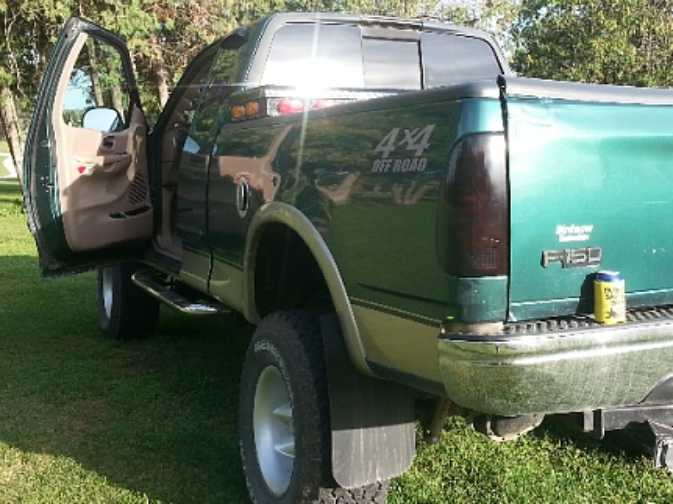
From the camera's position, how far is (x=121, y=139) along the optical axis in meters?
5.43

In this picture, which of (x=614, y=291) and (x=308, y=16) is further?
(x=308, y=16)

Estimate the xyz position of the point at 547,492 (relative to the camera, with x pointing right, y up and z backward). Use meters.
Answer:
(0.90, -1.02, -3.43)

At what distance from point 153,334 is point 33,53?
13.8 meters

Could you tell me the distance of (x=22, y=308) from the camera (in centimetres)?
750

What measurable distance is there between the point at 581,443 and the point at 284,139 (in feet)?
6.96

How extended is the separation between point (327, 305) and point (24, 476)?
1.64 m

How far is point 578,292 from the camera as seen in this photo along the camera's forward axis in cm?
226

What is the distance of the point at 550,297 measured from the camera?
223cm

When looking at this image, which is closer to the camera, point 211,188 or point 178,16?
point 211,188

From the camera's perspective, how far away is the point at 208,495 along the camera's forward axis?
3521 millimetres

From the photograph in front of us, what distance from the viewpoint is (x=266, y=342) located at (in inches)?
124

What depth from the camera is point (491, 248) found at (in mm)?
2136

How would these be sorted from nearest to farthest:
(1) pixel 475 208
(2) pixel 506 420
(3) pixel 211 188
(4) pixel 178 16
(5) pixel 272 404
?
(1) pixel 475 208 < (2) pixel 506 420 < (5) pixel 272 404 < (3) pixel 211 188 < (4) pixel 178 16

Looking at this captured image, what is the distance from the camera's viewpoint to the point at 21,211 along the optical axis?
18604 millimetres

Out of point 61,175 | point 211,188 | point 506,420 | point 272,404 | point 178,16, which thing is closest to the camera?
point 506,420

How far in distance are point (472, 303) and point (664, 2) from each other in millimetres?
22214

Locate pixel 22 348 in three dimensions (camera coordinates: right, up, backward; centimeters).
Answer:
(-225, -69, -602)

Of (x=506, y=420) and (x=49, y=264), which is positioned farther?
(x=49, y=264)

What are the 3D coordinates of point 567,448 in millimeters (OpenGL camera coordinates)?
(1117, -949, -3880)

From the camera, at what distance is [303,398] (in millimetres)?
2835

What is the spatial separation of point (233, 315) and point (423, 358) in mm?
2130

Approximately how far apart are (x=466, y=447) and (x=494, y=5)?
19603 mm
